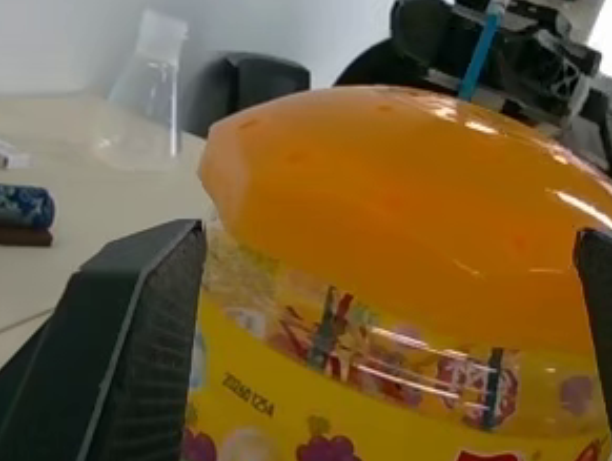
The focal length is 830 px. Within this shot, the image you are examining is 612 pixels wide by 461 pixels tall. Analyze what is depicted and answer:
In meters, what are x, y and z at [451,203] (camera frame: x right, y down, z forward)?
(0.032, -0.006, 0.186)

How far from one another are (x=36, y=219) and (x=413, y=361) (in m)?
0.474

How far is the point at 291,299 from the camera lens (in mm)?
194

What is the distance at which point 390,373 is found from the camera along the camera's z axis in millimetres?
185

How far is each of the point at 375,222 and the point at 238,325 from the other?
4.6 centimetres

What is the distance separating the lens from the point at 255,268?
0.661 ft

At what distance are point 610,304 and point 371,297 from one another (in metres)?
0.090

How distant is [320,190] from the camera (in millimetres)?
189

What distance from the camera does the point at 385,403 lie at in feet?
0.608

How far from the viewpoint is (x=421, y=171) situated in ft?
0.631

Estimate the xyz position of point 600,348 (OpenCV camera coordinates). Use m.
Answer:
(0.036, 0.014, 0.101)

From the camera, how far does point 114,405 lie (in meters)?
0.065

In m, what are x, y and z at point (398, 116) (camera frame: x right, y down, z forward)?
(0.024, -0.029, 0.211)

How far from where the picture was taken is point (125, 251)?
87 mm

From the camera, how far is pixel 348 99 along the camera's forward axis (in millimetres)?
223

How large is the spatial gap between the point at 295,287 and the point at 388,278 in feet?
0.080

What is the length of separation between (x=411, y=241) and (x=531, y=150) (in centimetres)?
5.5
